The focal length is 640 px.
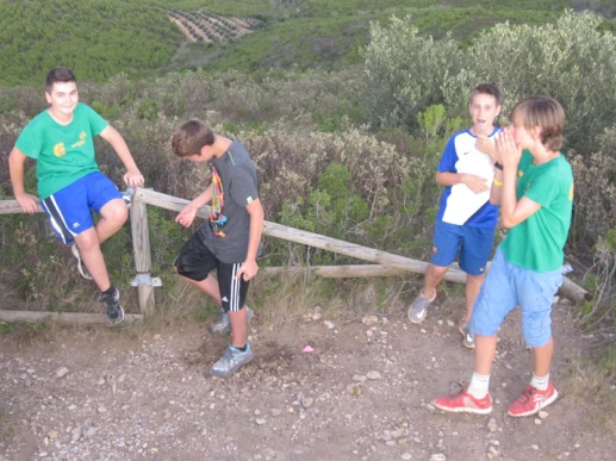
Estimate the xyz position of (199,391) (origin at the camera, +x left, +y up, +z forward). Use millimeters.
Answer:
(665, -984, 3888)

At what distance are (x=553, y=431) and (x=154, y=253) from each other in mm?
2926

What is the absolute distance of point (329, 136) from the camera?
622 cm

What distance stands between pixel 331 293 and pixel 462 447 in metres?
1.55

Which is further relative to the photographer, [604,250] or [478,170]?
[604,250]

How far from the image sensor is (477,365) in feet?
12.1

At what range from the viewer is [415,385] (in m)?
4.04

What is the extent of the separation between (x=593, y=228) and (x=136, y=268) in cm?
372

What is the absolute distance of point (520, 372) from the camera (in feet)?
13.7

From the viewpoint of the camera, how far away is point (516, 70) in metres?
9.09

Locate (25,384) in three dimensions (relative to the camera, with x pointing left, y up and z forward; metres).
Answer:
(1.77, -0.97, 3.91)

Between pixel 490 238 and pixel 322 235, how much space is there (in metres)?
1.26

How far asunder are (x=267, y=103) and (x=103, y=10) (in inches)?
1621

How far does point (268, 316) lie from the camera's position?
4.52 m

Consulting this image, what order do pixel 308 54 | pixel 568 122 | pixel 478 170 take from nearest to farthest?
pixel 478 170
pixel 568 122
pixel 308 54

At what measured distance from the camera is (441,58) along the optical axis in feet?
35.9

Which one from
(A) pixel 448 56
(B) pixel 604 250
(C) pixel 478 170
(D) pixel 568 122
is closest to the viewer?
(C) pixel 478 170

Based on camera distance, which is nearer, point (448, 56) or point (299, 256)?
point (299, 256)

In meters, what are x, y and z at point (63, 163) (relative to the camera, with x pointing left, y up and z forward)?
(1.49, 0.41, 3.80)

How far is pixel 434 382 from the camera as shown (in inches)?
160

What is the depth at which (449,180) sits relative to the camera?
393 centimetres

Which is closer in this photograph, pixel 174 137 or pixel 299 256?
pixel 174 137

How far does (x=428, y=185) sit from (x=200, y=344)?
2.66m
